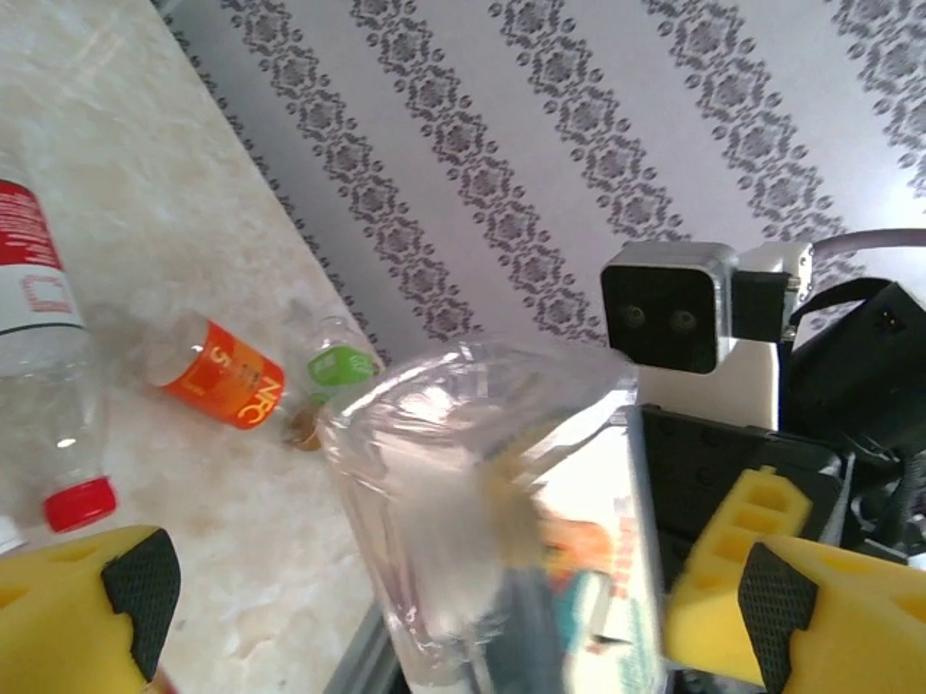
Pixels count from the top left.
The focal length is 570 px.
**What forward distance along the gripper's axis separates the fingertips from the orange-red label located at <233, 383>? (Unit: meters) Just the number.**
0.273

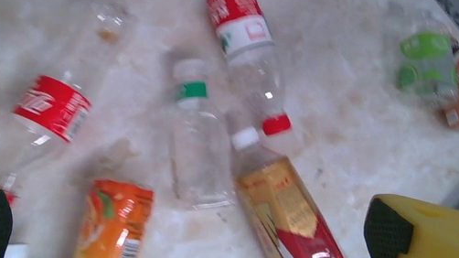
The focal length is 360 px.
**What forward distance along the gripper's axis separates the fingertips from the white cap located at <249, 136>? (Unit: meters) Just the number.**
0.255

